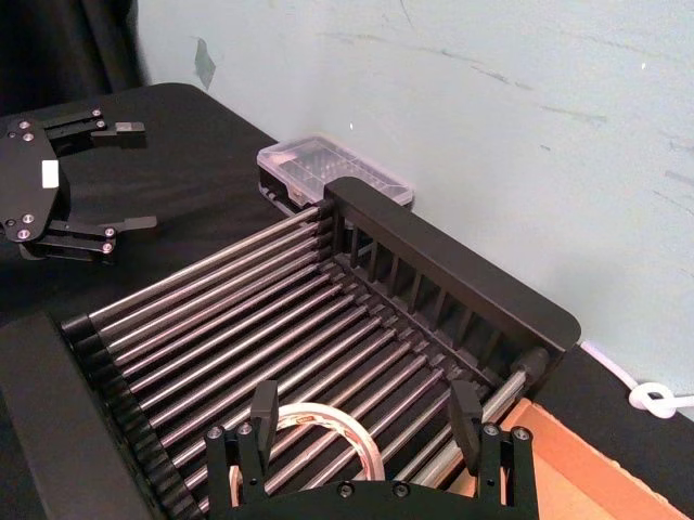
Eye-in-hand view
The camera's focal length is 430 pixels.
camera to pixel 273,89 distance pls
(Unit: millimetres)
551 millimetres
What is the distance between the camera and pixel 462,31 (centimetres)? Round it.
31 centimetres
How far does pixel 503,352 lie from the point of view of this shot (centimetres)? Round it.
29 centimetres
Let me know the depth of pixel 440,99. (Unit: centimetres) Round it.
35 centimetres
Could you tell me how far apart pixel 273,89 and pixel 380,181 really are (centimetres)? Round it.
23 centimetres
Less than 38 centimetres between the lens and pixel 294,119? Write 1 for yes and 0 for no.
0
